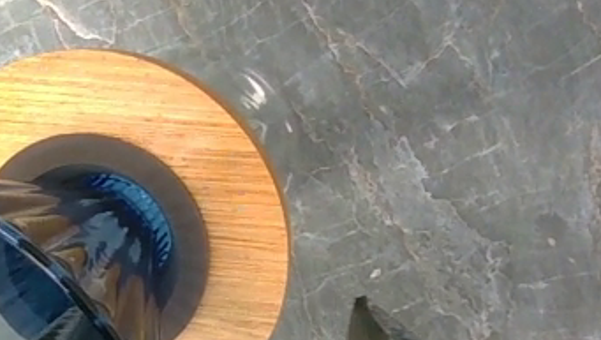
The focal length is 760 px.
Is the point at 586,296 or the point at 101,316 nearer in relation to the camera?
the point at 101,316

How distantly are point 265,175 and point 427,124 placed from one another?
0.155 metres

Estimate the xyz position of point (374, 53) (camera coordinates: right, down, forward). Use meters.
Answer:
(0.029, -0.047, 0.319)

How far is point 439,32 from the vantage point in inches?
12.45

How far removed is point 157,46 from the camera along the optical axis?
322 millimetres

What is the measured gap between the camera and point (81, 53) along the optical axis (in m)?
0.179

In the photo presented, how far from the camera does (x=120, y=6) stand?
0.320 meters

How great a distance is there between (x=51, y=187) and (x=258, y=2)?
0.555ft

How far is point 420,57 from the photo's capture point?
12.53 inches

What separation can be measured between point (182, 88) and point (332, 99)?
0.492 feet

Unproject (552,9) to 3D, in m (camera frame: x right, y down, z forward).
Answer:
(0.097, -0.062, 0.313)

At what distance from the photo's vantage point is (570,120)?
1.050 ft

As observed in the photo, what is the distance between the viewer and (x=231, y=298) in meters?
0.188

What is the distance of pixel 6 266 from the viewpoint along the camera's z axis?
7.35 inches

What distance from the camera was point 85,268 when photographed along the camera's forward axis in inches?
4.85

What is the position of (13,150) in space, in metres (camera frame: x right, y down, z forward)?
(-0.071, -0.005, 0.183)

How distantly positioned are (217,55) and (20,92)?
14.8 centimetres

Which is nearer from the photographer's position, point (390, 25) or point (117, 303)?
point (117, 303)

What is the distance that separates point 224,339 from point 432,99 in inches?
6.52
